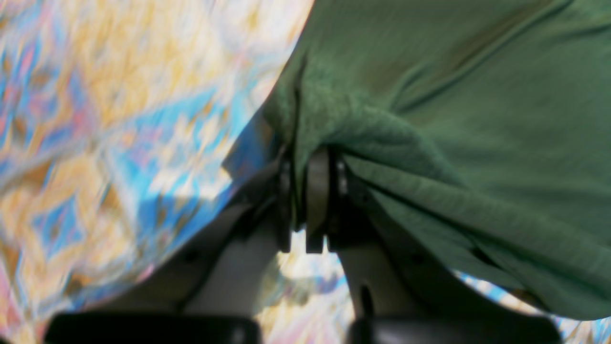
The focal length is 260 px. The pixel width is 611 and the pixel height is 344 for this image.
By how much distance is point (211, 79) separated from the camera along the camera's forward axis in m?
0.188

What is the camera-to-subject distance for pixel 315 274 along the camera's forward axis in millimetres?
201

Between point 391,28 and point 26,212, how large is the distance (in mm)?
284

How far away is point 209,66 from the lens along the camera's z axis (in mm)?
188

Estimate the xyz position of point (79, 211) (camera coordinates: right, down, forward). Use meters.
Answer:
(-0.151, 0.025, 0.168)

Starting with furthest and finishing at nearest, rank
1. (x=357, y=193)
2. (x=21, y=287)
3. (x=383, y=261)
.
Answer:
1. (x=21, y=287)
2. (x=357, y=193)
3. (x=383, y=261)

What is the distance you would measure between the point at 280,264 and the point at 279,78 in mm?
141

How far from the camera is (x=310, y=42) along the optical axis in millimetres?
194

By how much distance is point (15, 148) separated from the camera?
0.161 meters

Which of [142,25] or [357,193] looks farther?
[142,25]

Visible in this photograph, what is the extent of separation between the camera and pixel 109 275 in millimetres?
171

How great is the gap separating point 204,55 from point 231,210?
15.5cm

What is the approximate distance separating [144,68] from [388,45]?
0.589 ft

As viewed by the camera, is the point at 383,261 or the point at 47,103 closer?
the point at 383,261

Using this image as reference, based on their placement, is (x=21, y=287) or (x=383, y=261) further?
(x=21, y=287)

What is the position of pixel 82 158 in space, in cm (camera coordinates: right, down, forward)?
(-15.0, -1.0, 16.9)

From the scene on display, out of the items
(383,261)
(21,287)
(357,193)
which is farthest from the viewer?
(21,287)

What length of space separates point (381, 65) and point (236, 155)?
0.130 m

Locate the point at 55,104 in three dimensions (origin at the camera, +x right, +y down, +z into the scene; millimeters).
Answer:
(-166, -46, 166)

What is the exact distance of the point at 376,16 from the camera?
20.2 cm

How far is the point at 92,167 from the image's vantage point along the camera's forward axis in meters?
0.170

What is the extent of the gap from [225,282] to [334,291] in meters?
0.157

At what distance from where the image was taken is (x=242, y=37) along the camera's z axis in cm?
19.4
